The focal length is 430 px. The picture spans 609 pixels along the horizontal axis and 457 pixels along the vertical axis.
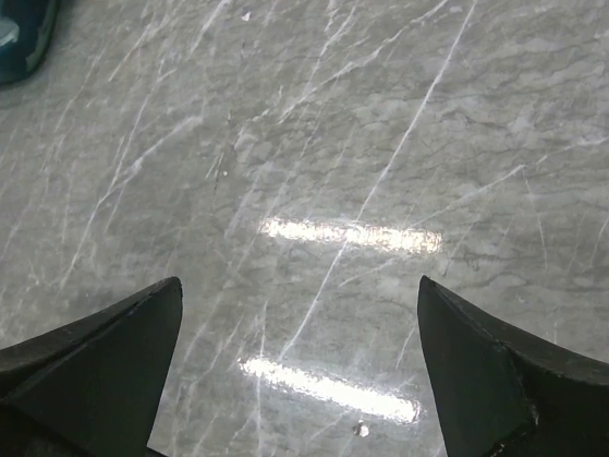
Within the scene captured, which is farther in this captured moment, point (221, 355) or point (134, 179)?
point (134, 179)

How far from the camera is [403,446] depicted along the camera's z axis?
0.914ft

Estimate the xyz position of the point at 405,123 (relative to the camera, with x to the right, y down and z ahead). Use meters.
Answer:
(0.076, -0.078, 0.321)

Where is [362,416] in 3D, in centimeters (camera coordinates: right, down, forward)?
(4.0, 13.1, 29.5)

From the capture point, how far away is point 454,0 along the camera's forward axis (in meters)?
0.32

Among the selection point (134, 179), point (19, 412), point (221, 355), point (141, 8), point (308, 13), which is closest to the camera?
point (19, 412)

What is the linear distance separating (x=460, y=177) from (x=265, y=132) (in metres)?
0.17

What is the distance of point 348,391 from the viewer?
30.3 cm

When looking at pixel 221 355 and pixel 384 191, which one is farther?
pixel 221 355

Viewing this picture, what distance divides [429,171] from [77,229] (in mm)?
391

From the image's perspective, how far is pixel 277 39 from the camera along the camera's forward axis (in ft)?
1.30

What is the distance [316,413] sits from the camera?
0.31 meters

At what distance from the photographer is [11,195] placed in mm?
565

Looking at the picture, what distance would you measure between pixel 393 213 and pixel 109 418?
24.7cm

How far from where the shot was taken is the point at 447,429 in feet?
0.38

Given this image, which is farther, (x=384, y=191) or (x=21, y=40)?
(x=21, y=40)

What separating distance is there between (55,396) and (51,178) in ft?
1.74

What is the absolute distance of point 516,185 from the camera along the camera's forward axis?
276 mm

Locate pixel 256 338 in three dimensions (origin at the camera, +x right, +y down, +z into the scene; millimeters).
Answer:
(-39, 90, 347)

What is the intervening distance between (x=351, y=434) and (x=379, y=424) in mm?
23

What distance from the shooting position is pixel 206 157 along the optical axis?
41.1cm

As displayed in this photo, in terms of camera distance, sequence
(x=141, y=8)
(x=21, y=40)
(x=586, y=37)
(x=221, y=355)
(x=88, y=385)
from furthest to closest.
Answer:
(x=21, y=40) > (x=141, y=8) > (x=221, y=355) > (x=586, y=37) > (x=88, y=385)

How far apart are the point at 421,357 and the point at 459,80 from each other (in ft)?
0.65
